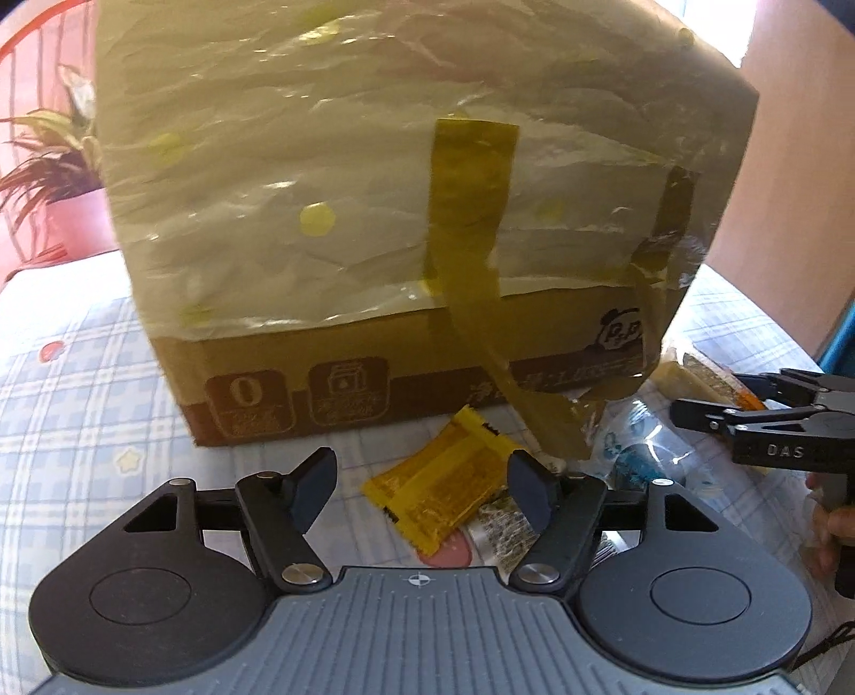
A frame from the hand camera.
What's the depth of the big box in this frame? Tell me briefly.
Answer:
Around 4.9 in.
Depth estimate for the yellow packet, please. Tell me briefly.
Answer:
Roughly 7.2 in from the viewpoint.
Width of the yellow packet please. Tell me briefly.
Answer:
It's about 1.6 in across.
